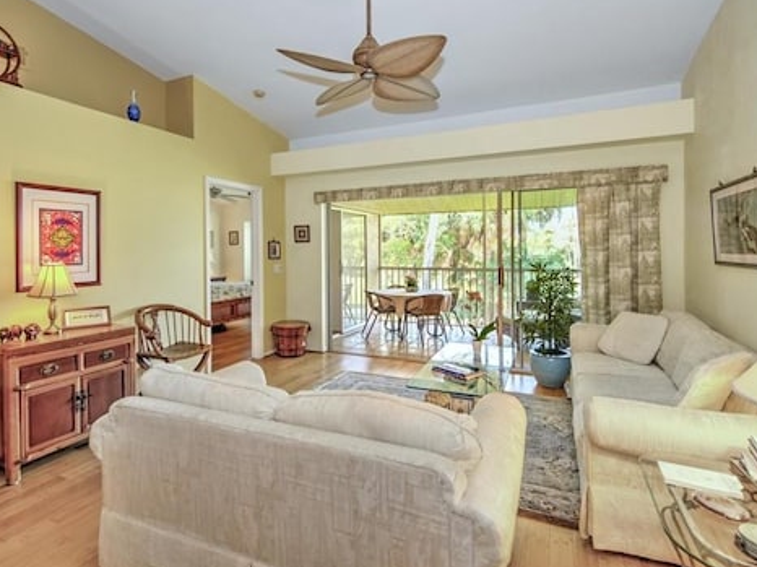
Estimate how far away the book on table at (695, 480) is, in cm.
143.8
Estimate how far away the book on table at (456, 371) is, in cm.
298.6
